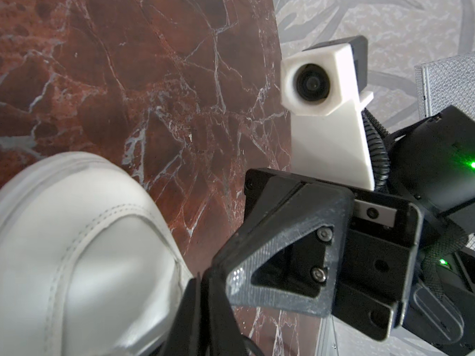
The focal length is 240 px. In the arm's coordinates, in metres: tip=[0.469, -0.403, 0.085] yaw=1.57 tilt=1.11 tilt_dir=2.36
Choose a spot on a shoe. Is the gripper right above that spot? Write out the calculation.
Shoe: at (71, 277)
Spot straight below the gripper: (168, 285)
Gap right in the picture ≈ -0.041 m
Gap up in the picture ≈ 0.010 m
Picture right, in the arm's axes = (cos(yaw), sin(yaw)) = (cos(1.57), sin(1.57)) = (0.001, 1.000)
Picture up, in the arm's axes = (-sin(yaw), cos(yaw)) = (-1.000, 0.001)
Move = gap right × picture right + gap up × picture up = -0.041 × (0.001, 1.000) + 0.010 × (-1.000, 0.001) = (-0.010, -0.041) m
New position = tip + move = (0.469, -0.403) + (-0.010, -0.041) = (0.459, -0.444) m
Length of the move = √((-0.010)² + (-0.041)²) = 0.042 m
Lined up (within 0.02 m)? 0.042 ≥ 0.02, so no
